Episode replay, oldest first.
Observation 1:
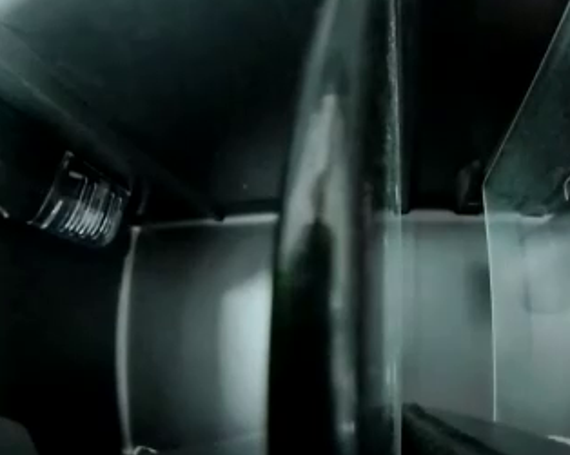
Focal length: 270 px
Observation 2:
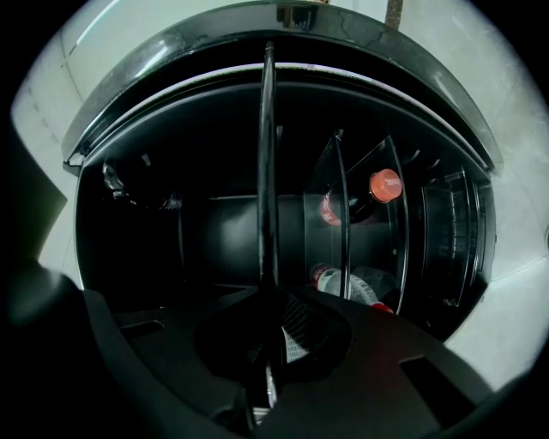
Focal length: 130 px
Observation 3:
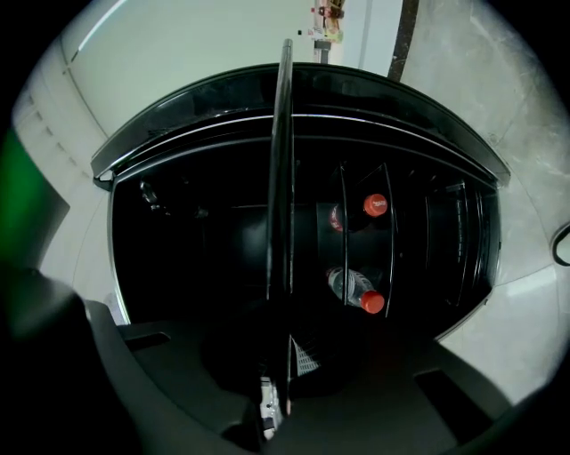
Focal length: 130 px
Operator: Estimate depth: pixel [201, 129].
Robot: 13 cm.
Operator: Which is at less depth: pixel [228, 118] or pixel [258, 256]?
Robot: Pixel [228, 118].
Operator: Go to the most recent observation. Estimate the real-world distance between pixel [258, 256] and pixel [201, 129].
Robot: 40 cm.
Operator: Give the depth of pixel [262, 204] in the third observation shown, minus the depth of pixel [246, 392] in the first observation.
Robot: 19 cm.
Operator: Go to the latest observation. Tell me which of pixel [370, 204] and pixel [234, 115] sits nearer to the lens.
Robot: Pixel [234, 115].
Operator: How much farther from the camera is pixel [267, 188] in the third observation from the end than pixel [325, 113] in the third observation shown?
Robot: 15 cm.
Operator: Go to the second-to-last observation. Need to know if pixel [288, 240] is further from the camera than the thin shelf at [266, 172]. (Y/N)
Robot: Y.
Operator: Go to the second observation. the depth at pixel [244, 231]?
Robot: 38 cm.
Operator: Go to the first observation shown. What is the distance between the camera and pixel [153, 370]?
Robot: 31 cm.
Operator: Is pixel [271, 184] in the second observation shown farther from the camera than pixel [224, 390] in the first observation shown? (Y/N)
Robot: N.
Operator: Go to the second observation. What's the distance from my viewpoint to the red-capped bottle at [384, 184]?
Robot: 10 cm.
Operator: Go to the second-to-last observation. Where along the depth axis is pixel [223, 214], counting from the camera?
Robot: 39 cm.
